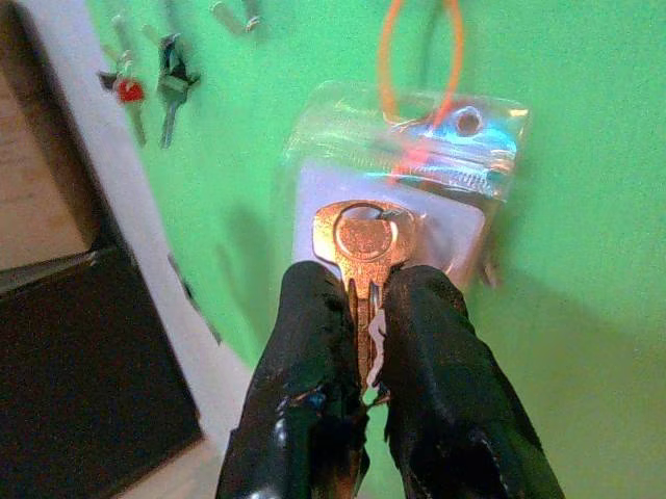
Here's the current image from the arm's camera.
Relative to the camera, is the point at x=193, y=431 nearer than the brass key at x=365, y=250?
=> no
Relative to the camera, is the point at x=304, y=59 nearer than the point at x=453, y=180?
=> no
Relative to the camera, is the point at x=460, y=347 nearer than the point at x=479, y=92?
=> yes
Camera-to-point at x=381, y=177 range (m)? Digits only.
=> 0.126
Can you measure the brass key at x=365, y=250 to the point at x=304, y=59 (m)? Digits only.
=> 0.087
